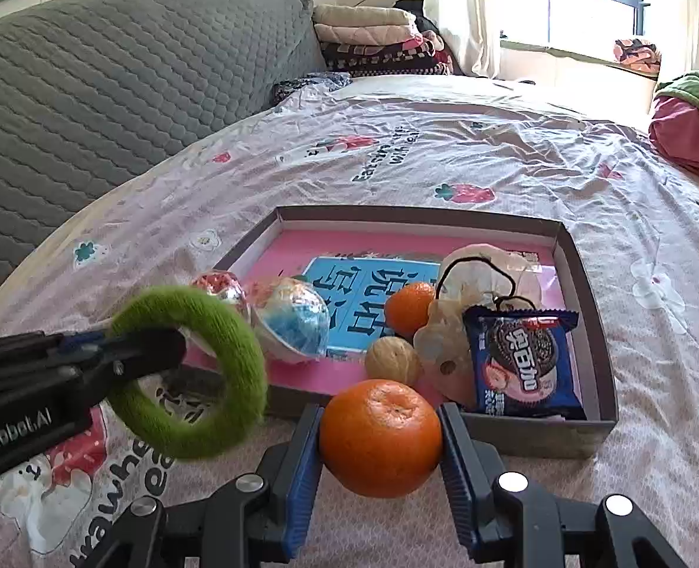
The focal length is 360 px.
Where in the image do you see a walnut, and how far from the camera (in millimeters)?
(392, 358), 200 millimeters

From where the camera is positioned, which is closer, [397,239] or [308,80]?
[397,239]

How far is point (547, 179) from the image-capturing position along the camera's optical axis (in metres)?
0.455

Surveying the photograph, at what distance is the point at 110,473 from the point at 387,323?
225mm

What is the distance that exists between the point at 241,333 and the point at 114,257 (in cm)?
41.9

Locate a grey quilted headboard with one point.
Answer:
[90, 91]

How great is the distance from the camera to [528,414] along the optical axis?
153mm

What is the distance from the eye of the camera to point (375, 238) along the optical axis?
36.5 cm

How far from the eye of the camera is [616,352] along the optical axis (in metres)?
0.210

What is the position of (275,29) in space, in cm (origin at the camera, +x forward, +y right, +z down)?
(123.2, -33.4, -107.7)

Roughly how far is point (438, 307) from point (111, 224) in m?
0.549

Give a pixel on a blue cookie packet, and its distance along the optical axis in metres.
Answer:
(521, 362), 0.169 metres

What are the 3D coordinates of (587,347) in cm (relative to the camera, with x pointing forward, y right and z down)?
(20.1, 15.8, 3.9)

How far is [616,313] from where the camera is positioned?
240 mm

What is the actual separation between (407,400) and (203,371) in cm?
15.2

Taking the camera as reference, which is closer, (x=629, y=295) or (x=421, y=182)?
(x=629, y=295)

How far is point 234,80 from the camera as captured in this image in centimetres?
105.6

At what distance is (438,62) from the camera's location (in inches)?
65.18

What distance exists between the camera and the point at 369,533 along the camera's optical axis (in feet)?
0.481

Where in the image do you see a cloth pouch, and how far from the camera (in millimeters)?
(469, 286), 206 millimeters
